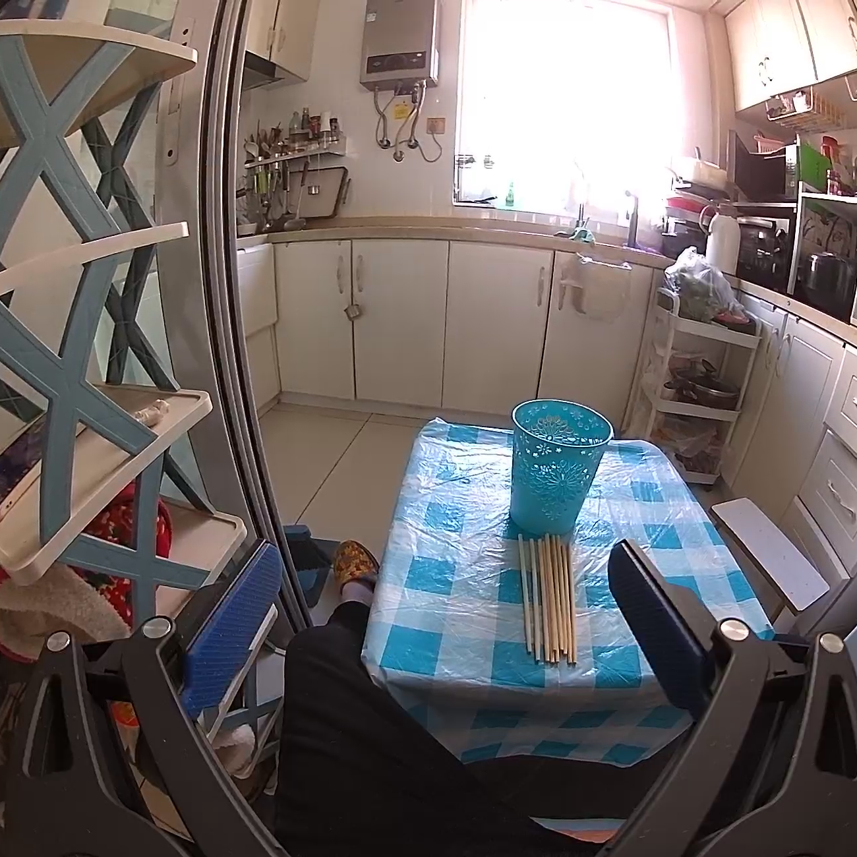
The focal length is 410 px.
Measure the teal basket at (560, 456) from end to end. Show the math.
Physical span ≈ 19.0 cm
Edge pixels: (559, 535), (563, 401)
Span in pixels = √((563 − 559)² + (535 − 401)²) = 134 px
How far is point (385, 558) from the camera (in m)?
0.49
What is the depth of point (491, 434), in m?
0.77
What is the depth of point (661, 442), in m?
1.29
